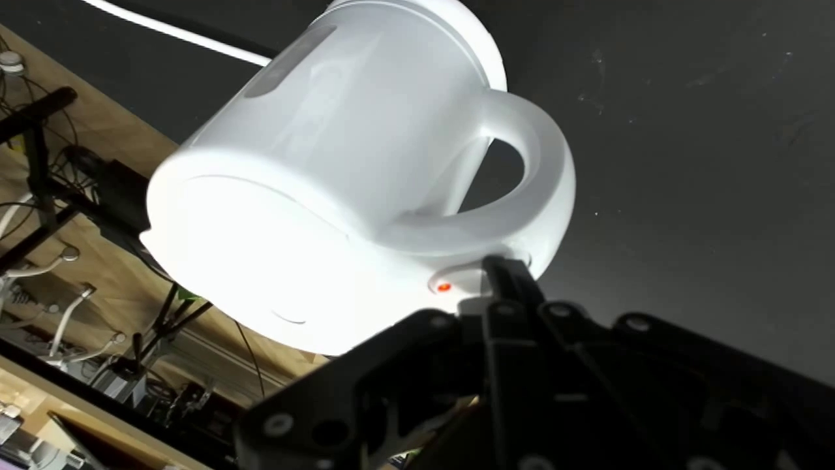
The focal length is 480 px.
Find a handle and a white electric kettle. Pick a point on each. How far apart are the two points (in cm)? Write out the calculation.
Handle: pixel (531, 211), depth ≈ 17.0 cm
White electric kettle: pixel (308, 230), depth ≈ 16.9 cm
Gap across the image ≈ 7.9 cm
Depth gap = 17.0 − 16.9 = 0.1 cm
Total distance = √(gap across the image² + depth gap²) = √(7.9² + 0.1²) = 7.9 cm
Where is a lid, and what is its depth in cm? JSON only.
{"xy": [483, 51], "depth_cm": 25.8}
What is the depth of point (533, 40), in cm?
27.7
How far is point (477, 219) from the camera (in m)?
0.17
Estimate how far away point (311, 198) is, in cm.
16.1
